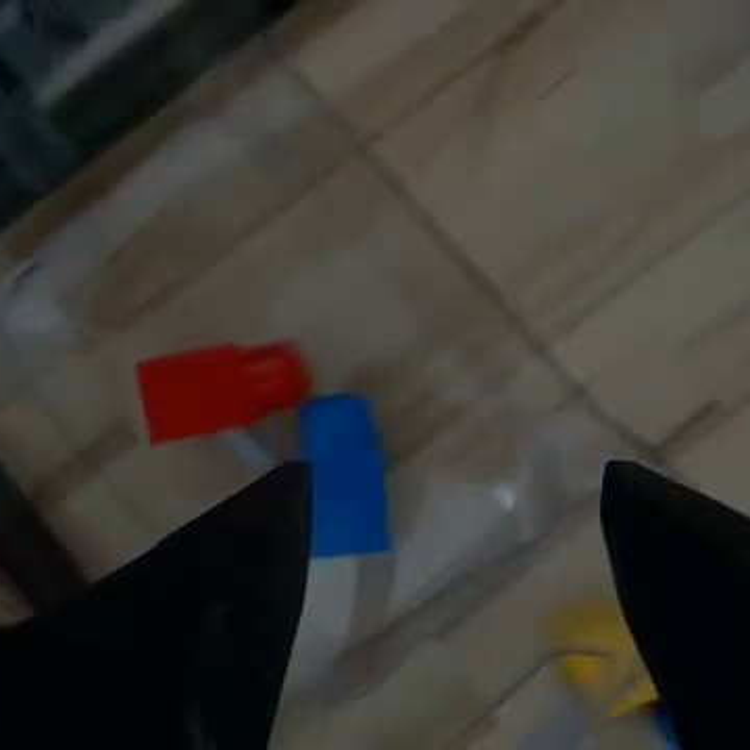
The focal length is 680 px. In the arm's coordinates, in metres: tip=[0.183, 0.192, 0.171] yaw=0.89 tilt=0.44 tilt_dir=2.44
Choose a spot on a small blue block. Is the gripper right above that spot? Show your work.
Small blue block: at (342, 451)
Going straight down, the gripper lands at: (425, 465)
Error right in the image ≈ -0.032 m
Error up in the image ≈ 0.006 m
Image right, in the arm's axes = (cos(yaw), sin(yaw)) = (cos(0.89), sin(0.89)) = (0.629, 0.777)
Image up, in the arm's axes = (-sin(yaw), cos(yaw)) = (-0.777, 0.629)
Move = error right × image right + error up × image up = -0.032 × (0.629, 0.777) + 0.006 × (-0.777, 0.629) = (-0.025, -0.021) m
New position = tip + move = (0.183, 0.192) + (-0.025, -0.021) = (0.158, 0.171) m
Length of the move = √((-0.025)² + (-0.021)²) = 0.033 m
Lined up (within 0.02 m)? 0.033 ≥ 0.02, so no
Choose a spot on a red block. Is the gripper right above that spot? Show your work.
Red block: at (217, 386)
Going straight down, the gripper lands at: (425, 465)
Error right in the image ≈ -0.078 m
Error up in the image ≈ 0.030 m
Image right, in the arm's axes = (cos(yaw), sin(yaw)) = (cos(0.89), sin(0.89)) = (0.629, 0.777)
Image up, in the arm's axes = (-sin(yaw), cos(yaw)) = (-0.777, 0.629)
Move = error right × image right + error up × image up = -0.078 × (0.629, 0.777) + 0.030 × (-0.777, 0.629) = (-0.072, -0.042) m
New position = tip + move = (0.183, 0.192) + (-0.072, -0.042) = (0.111, 0.150) m
Length of the move = √((-0.072)² + (-0.042)²) = 0.083 m
Lined up (within 0.02 m)? 0.083 ≥ 0.02, so no
